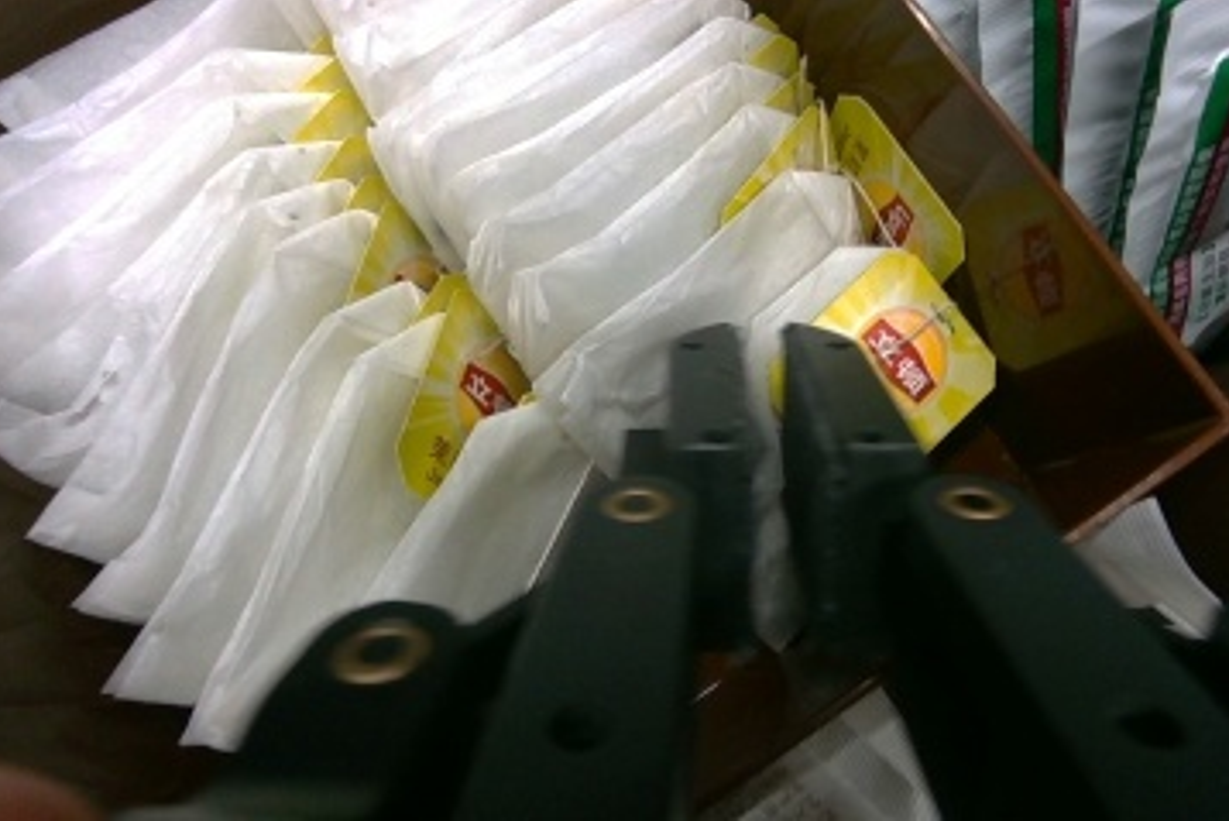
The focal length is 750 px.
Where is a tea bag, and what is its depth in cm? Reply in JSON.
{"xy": [235, 520], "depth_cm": 9.0}
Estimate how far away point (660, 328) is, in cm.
10.1
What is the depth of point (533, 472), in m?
0.099
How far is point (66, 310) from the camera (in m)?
0.093
